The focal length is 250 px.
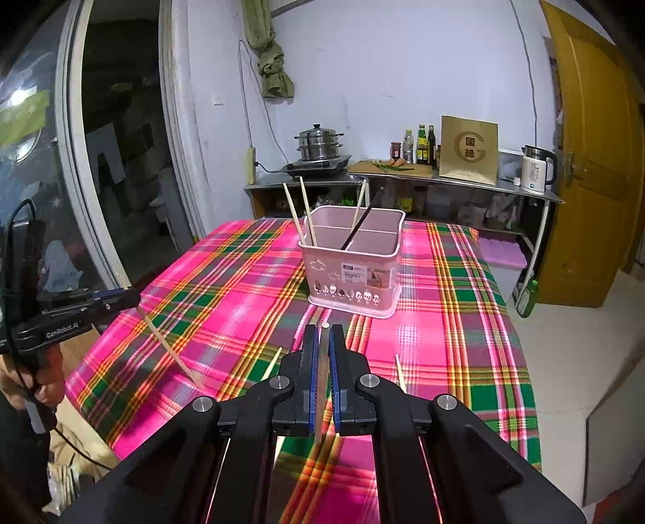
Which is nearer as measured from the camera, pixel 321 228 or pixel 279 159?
pixel 321 228

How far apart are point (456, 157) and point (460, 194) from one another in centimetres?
40.9

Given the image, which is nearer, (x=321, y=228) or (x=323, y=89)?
(x=321, y=228)

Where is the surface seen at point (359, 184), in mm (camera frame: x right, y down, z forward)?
(191, -430, 1178)

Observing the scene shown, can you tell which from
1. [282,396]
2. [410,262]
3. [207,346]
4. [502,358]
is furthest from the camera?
[410,262]

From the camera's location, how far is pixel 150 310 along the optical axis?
0.44 metres

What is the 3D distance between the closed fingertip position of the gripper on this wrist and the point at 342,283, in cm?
24.4

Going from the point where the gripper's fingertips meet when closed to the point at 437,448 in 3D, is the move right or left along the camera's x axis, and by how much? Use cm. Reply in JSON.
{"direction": "right", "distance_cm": 3.4}

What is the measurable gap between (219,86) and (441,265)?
1430 millimetres

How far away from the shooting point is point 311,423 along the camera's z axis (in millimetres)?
66

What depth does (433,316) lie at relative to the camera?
1.154ft

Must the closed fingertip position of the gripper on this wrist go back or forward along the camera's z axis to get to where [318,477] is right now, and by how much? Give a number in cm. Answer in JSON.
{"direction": "forward", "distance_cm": 5.3}

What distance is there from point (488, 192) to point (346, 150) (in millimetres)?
977

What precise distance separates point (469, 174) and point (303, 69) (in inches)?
51.23

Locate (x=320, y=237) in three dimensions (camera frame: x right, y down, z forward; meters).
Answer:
(-0.001, -0.052, 0.394)

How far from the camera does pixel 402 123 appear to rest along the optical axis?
51.74 inches

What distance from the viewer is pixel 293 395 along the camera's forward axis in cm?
7.4

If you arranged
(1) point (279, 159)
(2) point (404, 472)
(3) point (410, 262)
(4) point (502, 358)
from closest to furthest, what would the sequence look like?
(2) point (404, 472) < (4) point (502, 358) < (3) point (410, 262) < (1) point (279, 159)

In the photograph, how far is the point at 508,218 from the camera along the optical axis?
1168 mm

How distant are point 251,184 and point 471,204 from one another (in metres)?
1.37

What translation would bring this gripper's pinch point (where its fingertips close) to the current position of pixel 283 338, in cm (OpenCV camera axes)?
(-5.6, 6.4, 22.5)

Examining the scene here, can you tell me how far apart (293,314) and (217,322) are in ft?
0.45

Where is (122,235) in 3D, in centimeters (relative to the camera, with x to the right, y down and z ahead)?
(-251.8, -44.4, 237.9)

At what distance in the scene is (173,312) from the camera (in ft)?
1.42

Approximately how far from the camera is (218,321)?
1.305 ft

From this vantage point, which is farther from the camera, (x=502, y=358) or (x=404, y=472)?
(x=502, y=358)

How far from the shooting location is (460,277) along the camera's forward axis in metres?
0.42
